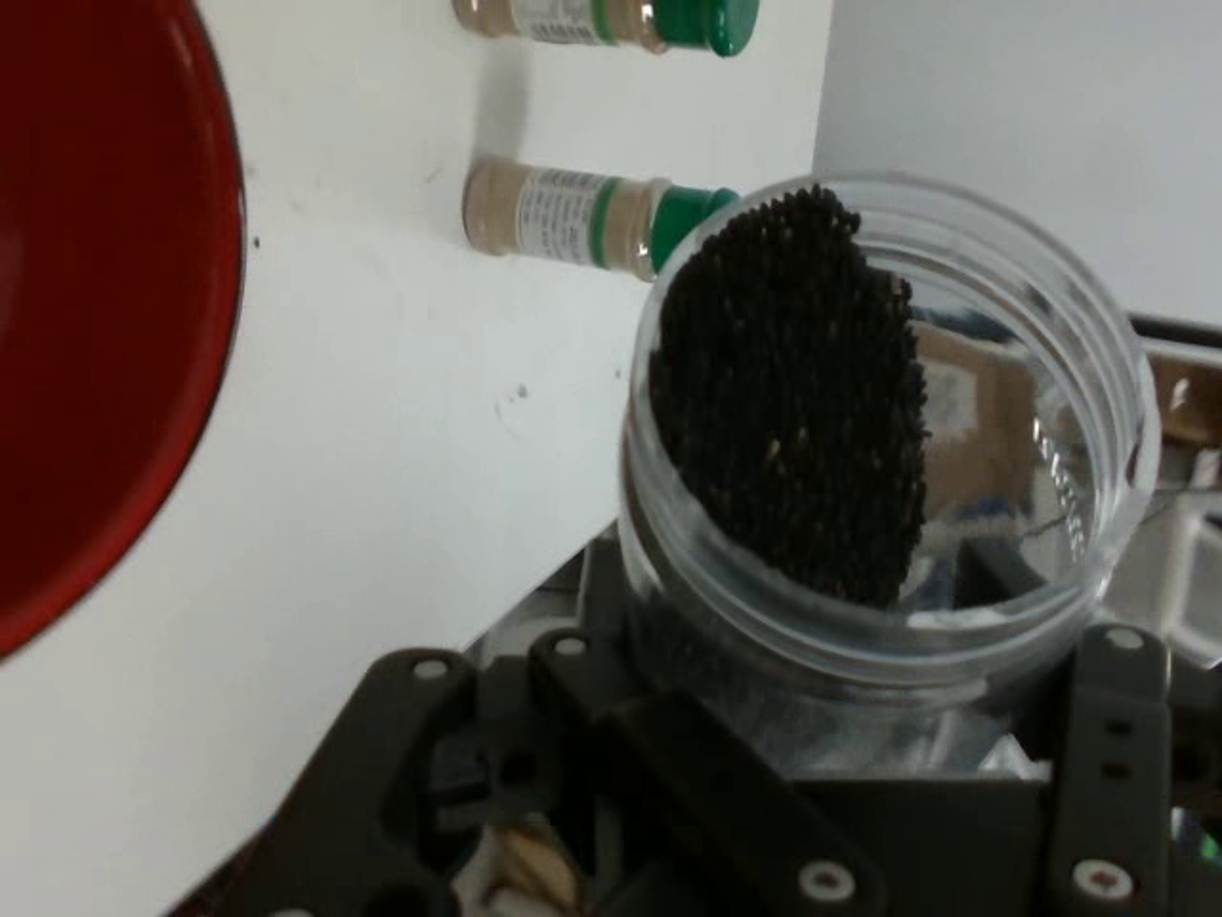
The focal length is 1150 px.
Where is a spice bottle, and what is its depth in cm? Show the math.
Pixel: (617, 224)
Endpoints: (590, 263), (603, 177)
Apparent span = √((603 − 590)² + (263 − 177)²) = 87 px
Real span ≈ 3.1 cm
Distance = focal length × real span / apparent span = 1150 × 3.1 / 87 = 41.0 cm
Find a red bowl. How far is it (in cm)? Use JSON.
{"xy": [121, 170], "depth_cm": 24.5}
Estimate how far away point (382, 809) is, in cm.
11.3
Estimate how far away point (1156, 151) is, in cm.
87.9
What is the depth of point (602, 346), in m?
0.570
